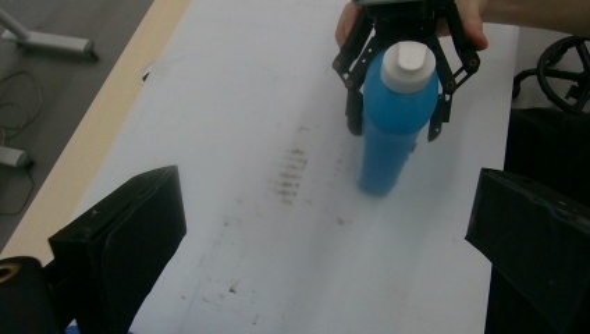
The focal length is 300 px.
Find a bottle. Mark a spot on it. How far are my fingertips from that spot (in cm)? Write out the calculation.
Where the fingertips would meet: pixel (321, 187), depth ≈ 11.4 cm
Bottle: pixel (400, 91), depth ≈ 19.7 cm
Forward = object depth − fingertip depth = 19.7 − 11.4 = 8.3 cm
Right of the fingertips ≈ 5.9 cm
Down from the fingertips ≈ -5.7 cm
Distance = √(forward² + right² + down²) = √(8.3² + 5.9² + (-5.7)²) = 11.7 cm
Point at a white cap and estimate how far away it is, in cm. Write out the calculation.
Location: (408, 66)
Edge pixels: (381, 67), (434, 67)
Apparent size = 434 − 381 = 53 px
Actual size ≈ 3.2 cm
Distance from the camera = focal length × actual size / apparent size = 300 × 3.2 / 53 = 18.1 cm
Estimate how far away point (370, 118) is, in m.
0.222
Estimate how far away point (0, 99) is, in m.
1.452
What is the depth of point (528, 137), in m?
0.426
